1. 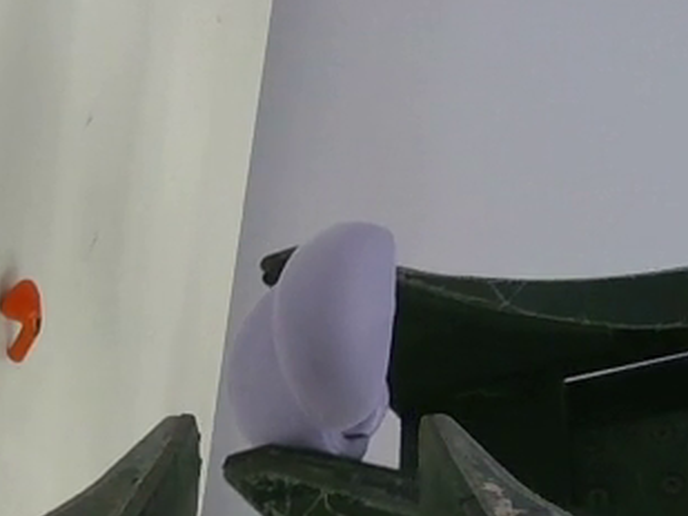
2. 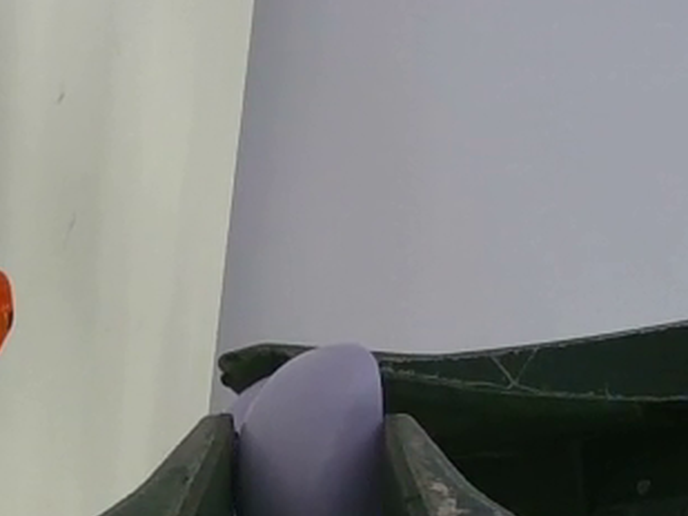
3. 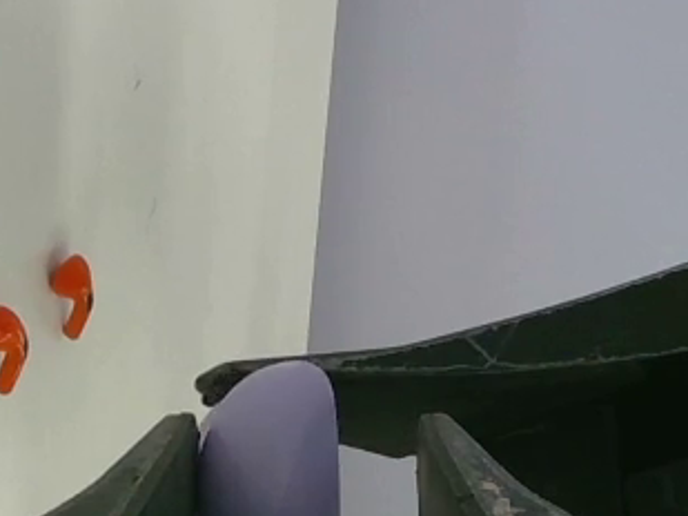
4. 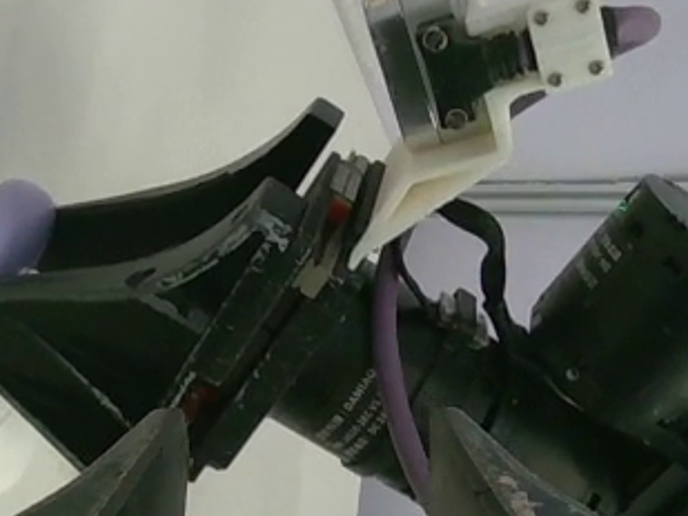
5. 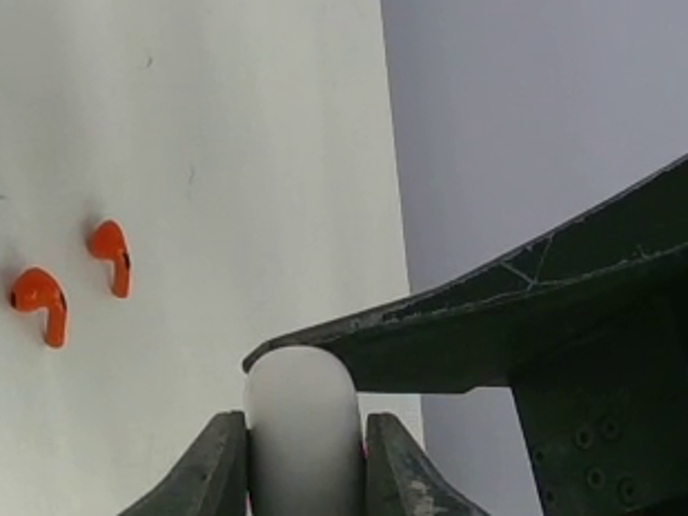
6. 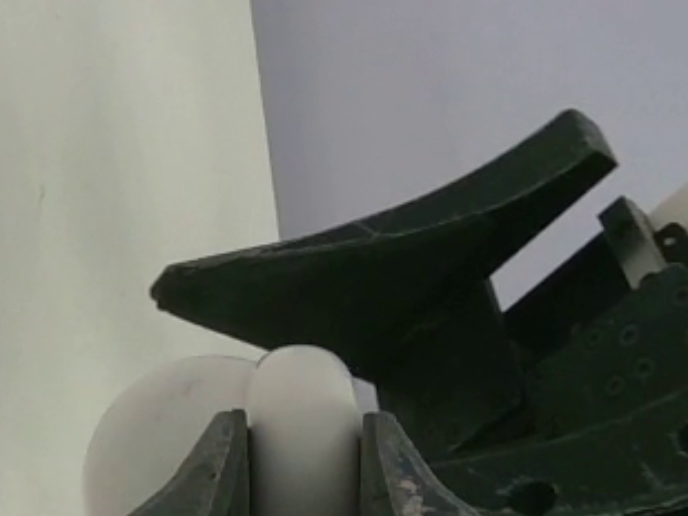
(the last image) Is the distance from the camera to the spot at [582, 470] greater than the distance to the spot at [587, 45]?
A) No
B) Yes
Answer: A) No
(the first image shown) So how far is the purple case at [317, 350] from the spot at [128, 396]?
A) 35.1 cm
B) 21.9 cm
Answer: A) 35.1 cm
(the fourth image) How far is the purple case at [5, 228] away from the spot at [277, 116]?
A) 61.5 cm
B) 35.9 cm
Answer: B) 35.9 cm
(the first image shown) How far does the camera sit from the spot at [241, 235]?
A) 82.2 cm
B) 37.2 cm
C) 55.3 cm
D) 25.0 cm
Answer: A) 82.2 cm
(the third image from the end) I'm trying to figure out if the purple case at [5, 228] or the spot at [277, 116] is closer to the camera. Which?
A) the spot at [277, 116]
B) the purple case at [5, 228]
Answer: B) the purple case at [5, 228]
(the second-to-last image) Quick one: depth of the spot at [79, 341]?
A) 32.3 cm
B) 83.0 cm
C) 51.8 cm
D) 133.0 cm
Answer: A) 32.3 cm
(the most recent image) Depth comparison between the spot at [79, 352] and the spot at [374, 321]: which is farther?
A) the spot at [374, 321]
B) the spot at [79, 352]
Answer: B) the spot at [79, 352]
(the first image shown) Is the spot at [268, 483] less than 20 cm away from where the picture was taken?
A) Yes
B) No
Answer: A) Yes
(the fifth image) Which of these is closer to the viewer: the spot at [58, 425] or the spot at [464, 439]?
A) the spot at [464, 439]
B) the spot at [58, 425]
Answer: B) the spot at [58, 425]
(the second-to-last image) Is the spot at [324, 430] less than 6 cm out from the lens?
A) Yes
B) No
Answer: B) No
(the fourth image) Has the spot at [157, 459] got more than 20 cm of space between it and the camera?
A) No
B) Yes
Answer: A) No
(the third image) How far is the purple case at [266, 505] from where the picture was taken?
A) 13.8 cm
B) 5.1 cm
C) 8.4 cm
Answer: A) 13.8 cm
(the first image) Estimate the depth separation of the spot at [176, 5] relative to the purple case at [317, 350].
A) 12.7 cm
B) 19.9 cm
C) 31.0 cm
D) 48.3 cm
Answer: C) 31.0 cm
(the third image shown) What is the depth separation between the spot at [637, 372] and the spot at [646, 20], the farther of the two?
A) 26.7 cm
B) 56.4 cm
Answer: B) 56.4 cm
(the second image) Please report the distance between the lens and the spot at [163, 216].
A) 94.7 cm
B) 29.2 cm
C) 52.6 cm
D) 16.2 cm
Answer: C) 52.6 cm
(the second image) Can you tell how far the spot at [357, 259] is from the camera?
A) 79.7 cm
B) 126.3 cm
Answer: A) 79.7 cm
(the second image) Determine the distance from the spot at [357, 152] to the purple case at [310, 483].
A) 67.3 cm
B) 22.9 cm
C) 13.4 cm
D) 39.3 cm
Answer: A) 67.3 cm
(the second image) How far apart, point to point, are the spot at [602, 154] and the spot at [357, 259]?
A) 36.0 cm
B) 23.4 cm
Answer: B) 23.4 cm
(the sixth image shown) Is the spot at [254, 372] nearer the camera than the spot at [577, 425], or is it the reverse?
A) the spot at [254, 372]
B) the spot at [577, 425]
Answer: A) the spot at [254, 372]
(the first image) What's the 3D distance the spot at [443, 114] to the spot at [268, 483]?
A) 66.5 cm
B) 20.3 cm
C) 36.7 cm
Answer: A) 66.5 cm
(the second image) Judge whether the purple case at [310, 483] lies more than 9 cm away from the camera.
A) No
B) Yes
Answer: B) Yes
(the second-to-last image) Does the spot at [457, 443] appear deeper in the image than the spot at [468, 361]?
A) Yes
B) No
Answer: A) Yes
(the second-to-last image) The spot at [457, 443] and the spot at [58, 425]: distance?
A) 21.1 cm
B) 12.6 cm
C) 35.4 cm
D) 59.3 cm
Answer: D) 59.3 cm
